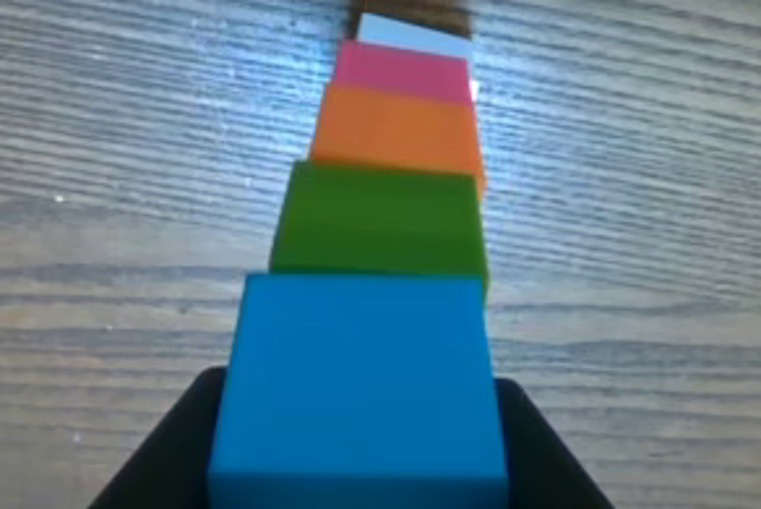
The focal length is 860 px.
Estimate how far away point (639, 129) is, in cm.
20.1
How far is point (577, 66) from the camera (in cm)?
19.5
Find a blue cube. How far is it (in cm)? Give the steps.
Location: (360, 460)
Endpoints: (215, 446), (501, 446)
Size in the image = 501 − 215 = 286 px
Actual size ≈ 2.5 cm
Distance = focal length × actual size / size in the image = 860 × 2.5 / 286 = 7.5 cm
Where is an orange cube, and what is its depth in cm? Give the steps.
Location: (389, 131)
Endpoints: (319, 119), (478, 149)
Size in the image = √((478 − 319)² + (149 − 119)²) = 162 px
Actual size ≈ 2.4 cm
Distance = focal length × actual size / size in the image = 860 × 2.4 / 162 = 12.7 cm
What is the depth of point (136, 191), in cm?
21.6
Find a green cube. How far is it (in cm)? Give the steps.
Location: (371, 217)
Endpoints: (282, 216), (480, 229)
Size in the image = √((480 − 282)² + (229 − 216)²) = 198 px
Actual size ≈ 2.5 cm
Distance = focal length × actual size / size in the image = 860 × 2.5 / 198 = 10.9 cm
